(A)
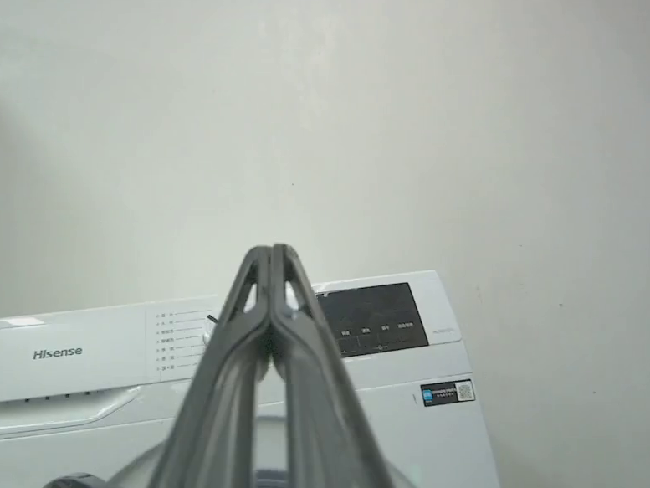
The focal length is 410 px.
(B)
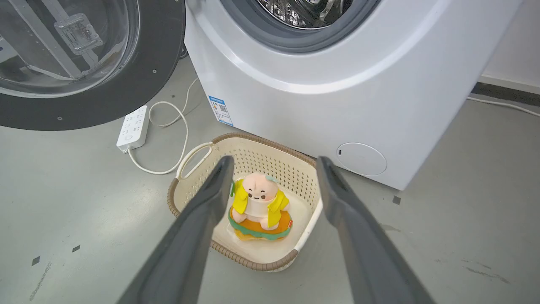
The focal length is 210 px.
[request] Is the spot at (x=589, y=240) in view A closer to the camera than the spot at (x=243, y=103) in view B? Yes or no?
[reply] no
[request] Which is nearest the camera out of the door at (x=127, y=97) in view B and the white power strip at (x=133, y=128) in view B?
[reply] the door
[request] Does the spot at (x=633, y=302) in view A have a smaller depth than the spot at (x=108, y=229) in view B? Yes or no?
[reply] no
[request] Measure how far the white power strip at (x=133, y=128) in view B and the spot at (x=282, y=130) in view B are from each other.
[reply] 60.8 cm
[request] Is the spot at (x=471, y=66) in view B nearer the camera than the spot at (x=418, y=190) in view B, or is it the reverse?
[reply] the spot at (x=471, y=66) in view B
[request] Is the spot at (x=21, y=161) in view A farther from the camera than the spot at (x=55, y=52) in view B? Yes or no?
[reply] yes
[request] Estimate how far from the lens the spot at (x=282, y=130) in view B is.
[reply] 56.1 cm
